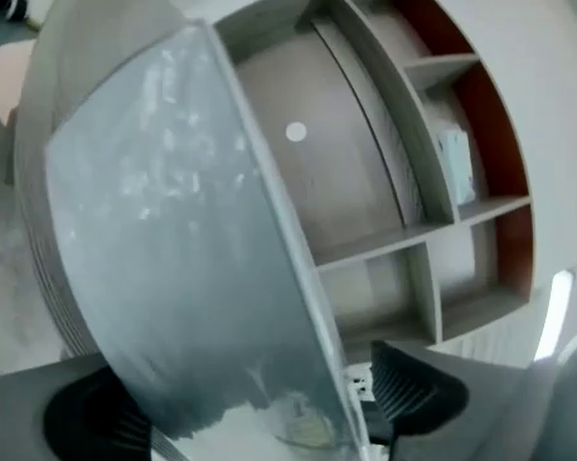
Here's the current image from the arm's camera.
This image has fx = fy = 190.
the spot at [364, 285] observed depth: 0.459m.
the spot at [408, 233] z-depth: 0.340m.
the spot at [369, 134] camera range: 0.412m.
depth reading for the spot at [412, 243]: 0.304m.
estimated depth of the spot at [314, 184]: 0.453m.
the spot at [300, 147] range from camera: 0.446m.
